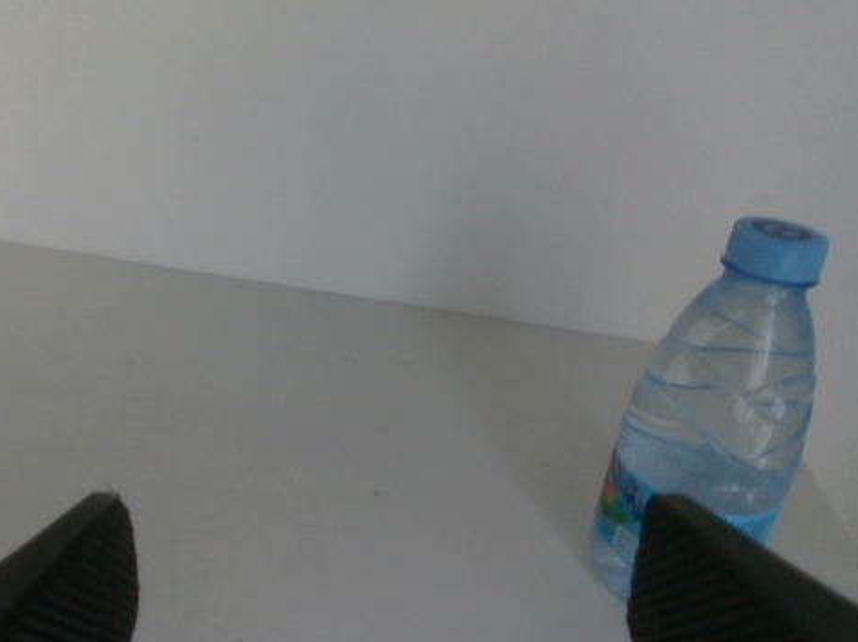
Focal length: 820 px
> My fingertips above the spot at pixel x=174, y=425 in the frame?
No.
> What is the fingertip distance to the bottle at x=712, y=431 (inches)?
Approximately 8.8 inches.
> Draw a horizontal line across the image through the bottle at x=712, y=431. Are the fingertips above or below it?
Below.
